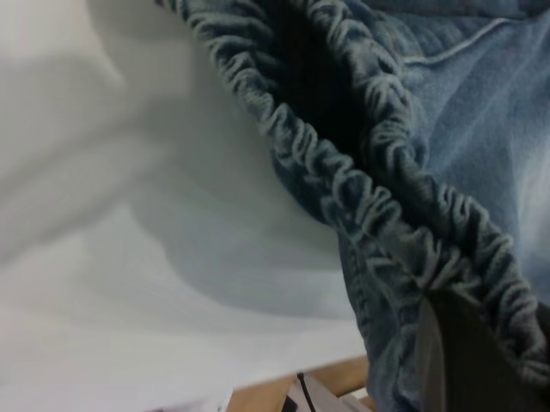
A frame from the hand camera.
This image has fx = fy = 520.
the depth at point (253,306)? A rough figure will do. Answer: approximately 27 cm
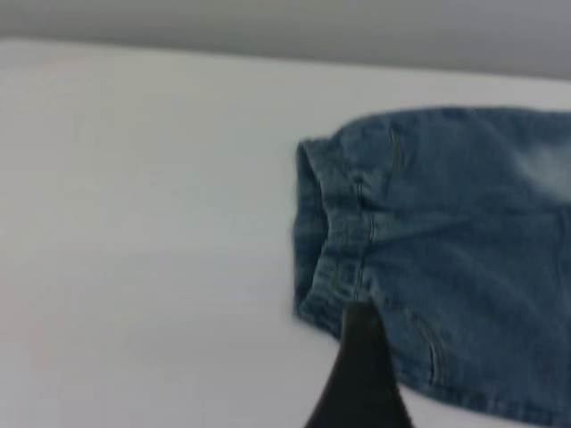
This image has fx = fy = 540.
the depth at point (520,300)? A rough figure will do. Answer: approximately 51 cm
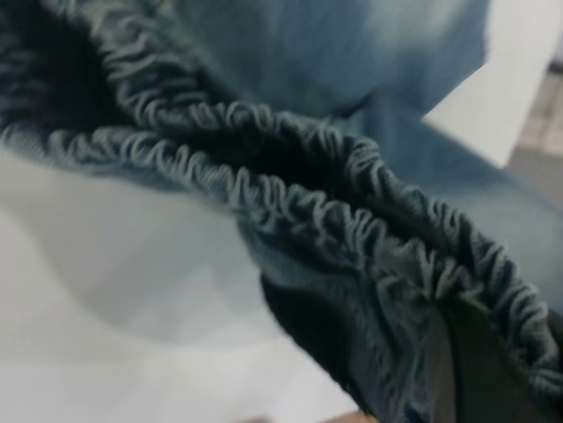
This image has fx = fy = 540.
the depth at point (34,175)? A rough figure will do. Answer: approximately 23 cm
